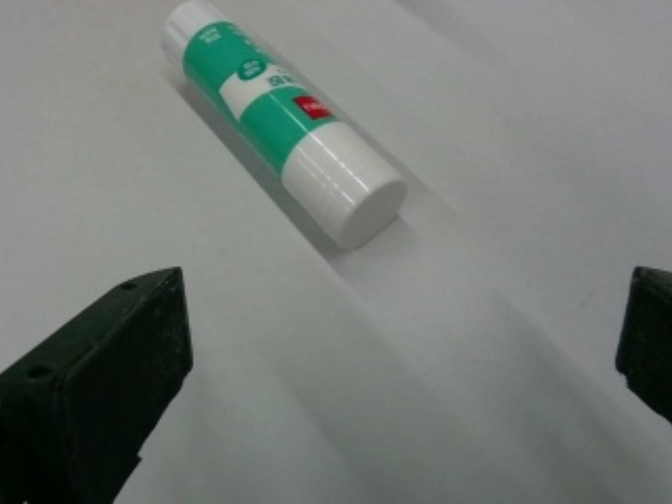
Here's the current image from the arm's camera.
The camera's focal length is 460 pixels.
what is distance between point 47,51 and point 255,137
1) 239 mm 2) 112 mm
2
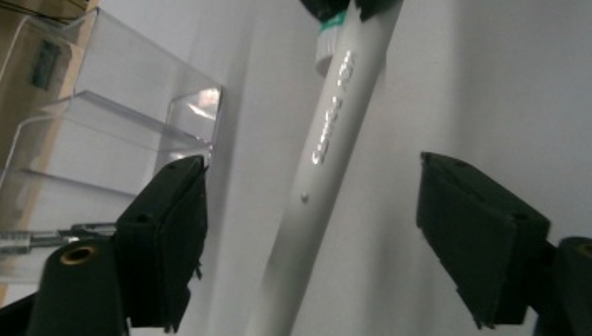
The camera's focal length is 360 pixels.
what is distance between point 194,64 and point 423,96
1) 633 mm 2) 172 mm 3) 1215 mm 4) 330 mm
2
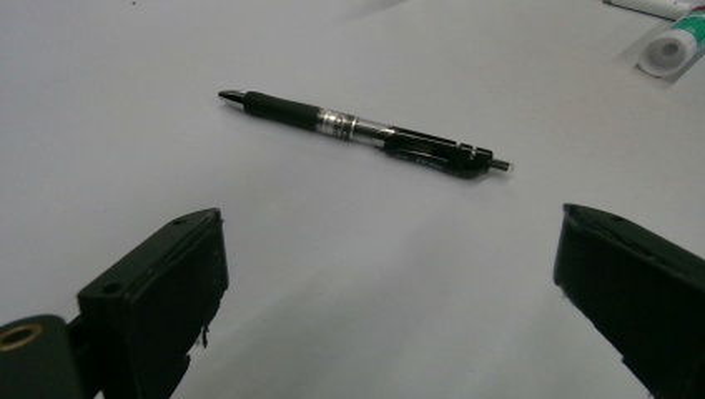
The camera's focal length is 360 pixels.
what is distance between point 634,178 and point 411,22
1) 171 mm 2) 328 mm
1
